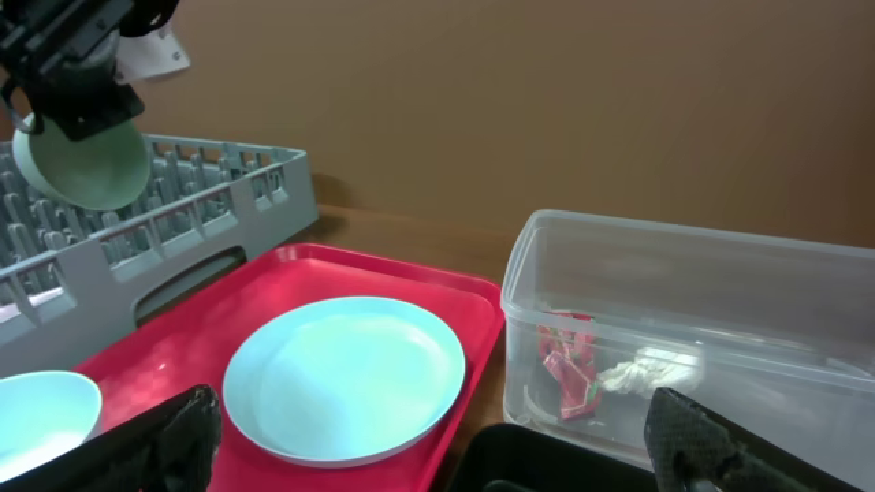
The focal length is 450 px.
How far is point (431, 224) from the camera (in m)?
0.651
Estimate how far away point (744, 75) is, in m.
0.465
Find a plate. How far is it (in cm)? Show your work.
Pixel: (345, 375)
Edges: (223, 381), (462, 381)
Apparent size = 462 − 223 = 239 px
Actual size ≈ 17.9 cm
Distance = focal length × actual size / apparent size = 450 × 17.9 / 239 = 33.7 cm
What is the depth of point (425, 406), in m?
0.331
